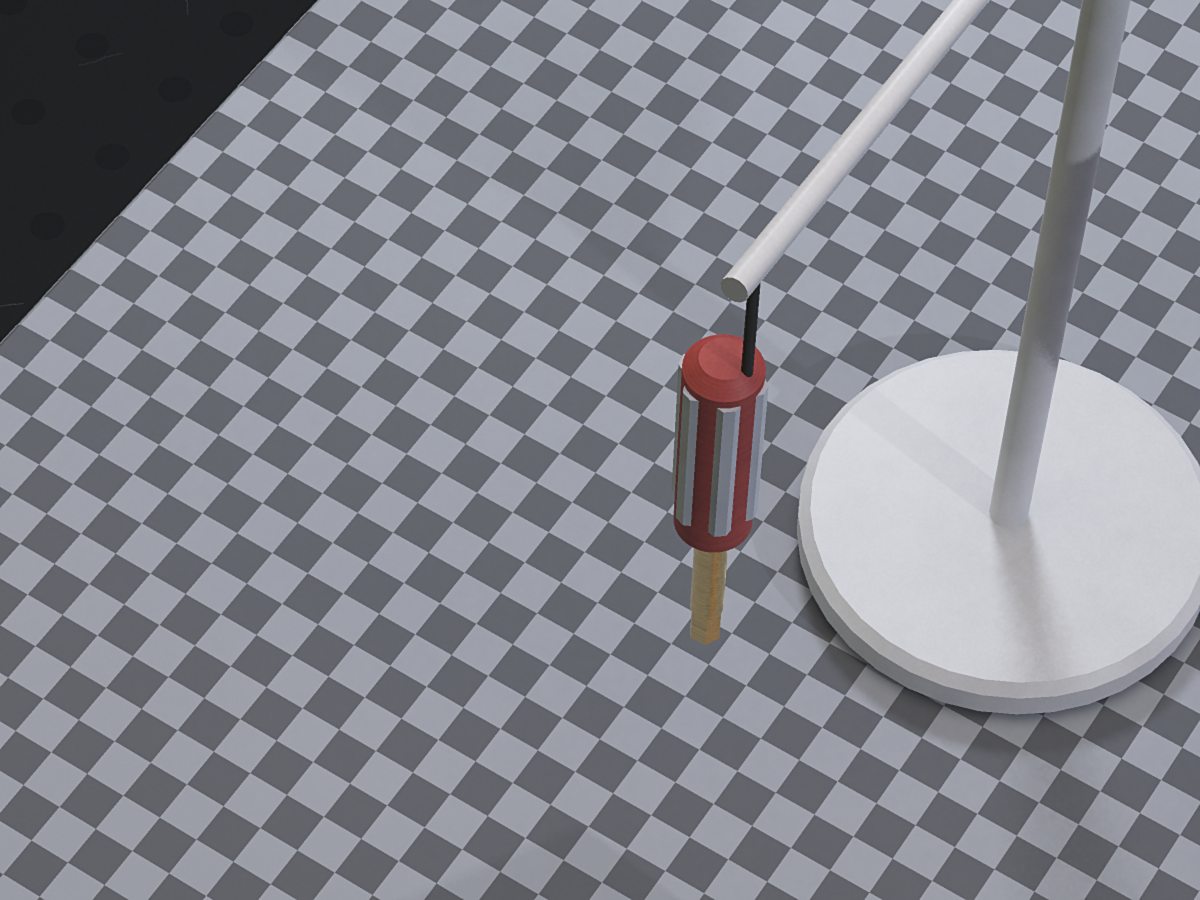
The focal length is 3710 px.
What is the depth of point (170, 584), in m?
0.99
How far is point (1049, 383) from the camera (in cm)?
93.3
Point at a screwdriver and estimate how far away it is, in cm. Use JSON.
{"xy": [716, 465], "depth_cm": 70.2}
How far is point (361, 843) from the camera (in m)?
0.94
